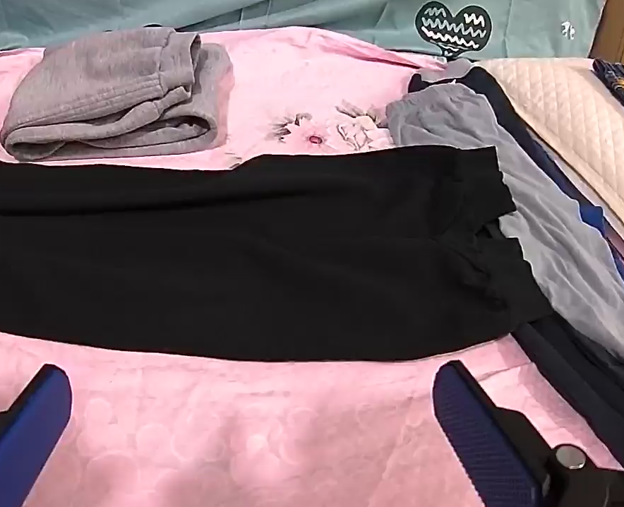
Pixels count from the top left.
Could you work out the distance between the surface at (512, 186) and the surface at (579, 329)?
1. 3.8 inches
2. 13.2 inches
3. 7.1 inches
3
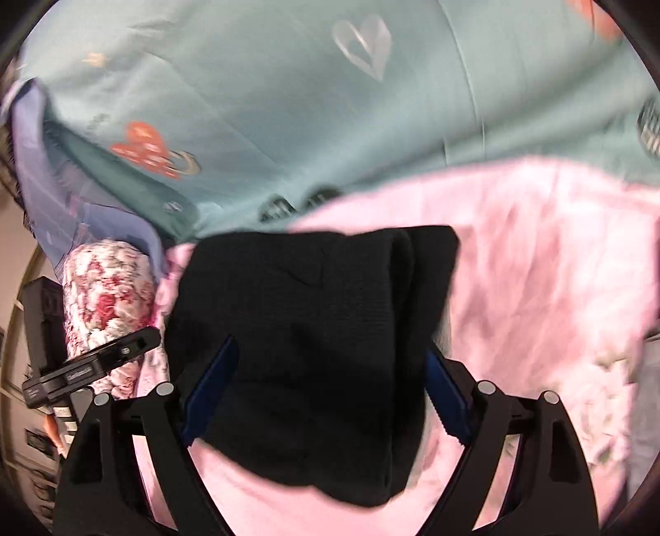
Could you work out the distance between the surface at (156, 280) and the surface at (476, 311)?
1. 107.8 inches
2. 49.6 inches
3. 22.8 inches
3
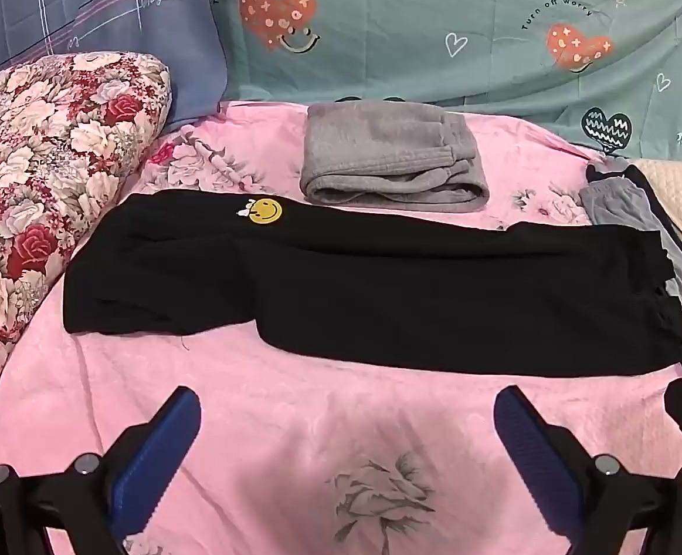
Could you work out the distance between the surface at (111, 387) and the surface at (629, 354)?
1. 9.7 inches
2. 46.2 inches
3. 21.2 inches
3
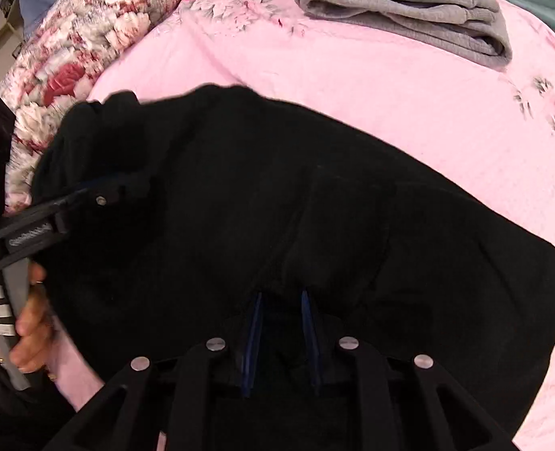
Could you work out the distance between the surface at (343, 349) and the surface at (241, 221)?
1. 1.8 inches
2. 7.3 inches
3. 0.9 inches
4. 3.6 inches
4
